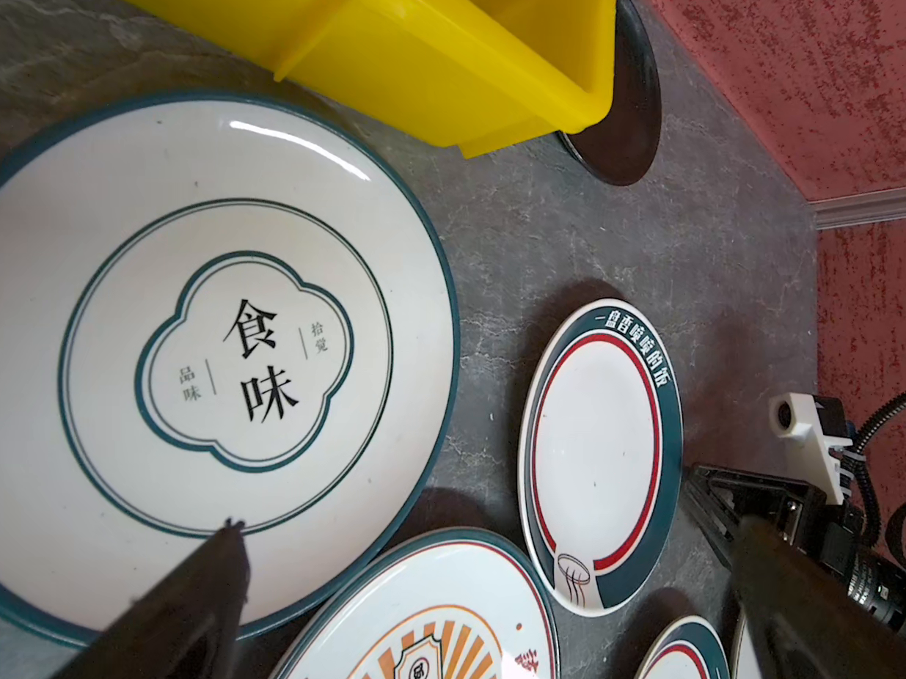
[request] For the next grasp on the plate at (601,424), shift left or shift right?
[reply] right
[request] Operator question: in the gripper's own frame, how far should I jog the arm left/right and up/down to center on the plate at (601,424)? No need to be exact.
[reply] right 8 cm, down 16 cm
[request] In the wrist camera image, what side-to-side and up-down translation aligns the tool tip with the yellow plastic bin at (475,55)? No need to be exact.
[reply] left 0 cm, up 7 cm
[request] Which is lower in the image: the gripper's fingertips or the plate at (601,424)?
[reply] the gripper's fingertips
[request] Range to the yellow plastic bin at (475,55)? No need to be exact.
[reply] approx. 16 cm
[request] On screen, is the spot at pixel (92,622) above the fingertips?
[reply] no
